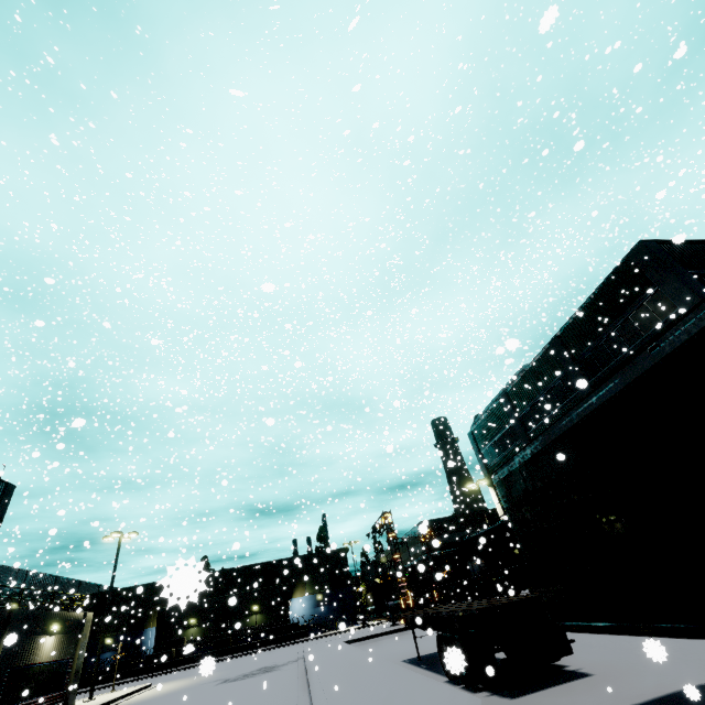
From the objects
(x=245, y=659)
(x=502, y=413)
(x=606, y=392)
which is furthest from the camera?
(x=245, y=659)

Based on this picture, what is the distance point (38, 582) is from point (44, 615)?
162 ft

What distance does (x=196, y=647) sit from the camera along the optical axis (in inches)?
1775

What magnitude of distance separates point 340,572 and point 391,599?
3131cm

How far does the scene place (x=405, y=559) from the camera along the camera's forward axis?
211 feet

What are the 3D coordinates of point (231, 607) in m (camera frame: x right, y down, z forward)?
(-16.40, 34.68, 47.94)

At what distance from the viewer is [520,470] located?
6.93m

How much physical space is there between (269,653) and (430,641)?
24612 mm

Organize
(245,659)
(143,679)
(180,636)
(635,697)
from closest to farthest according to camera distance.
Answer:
(635,697)
(245,659)
(143,679)
(180,636)

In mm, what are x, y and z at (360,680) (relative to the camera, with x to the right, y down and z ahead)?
(241, 9573, 10297)

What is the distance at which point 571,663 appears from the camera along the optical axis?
9.30m

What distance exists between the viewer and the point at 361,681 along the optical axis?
398 inches

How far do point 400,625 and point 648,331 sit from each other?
2924 centimetres

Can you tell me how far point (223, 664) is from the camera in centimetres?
3438

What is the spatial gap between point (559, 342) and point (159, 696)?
1307 inches

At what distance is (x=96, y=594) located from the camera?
52719mm

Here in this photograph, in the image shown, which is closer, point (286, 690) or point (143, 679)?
point (286, 690)

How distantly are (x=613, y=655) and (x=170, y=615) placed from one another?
182 feet

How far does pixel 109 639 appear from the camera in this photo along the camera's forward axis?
50.6 m

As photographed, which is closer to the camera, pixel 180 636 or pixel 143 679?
pixel 143 679

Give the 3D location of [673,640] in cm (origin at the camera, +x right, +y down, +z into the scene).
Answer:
(774, 694, 849)

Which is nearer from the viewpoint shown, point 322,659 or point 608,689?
point 608,689

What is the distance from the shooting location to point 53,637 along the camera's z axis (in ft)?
70.0
